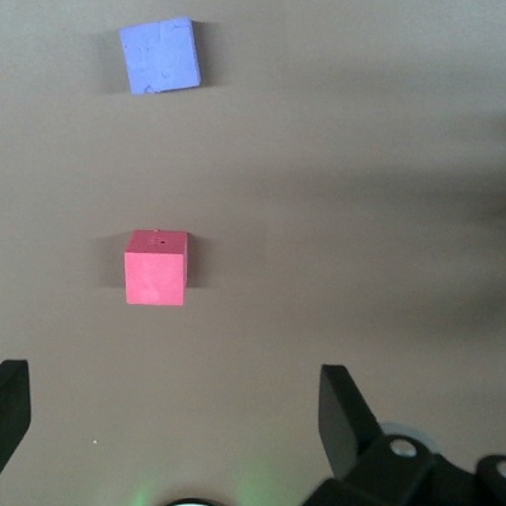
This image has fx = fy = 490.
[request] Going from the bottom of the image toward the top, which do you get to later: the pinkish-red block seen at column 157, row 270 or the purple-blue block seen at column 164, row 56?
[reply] the purple-blue block
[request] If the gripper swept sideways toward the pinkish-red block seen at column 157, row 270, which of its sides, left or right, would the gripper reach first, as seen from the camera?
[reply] right
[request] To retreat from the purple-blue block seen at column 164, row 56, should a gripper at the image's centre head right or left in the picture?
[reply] right
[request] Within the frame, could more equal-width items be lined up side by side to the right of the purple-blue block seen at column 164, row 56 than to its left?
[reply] yes
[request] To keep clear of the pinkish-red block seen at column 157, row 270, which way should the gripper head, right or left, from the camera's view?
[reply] right
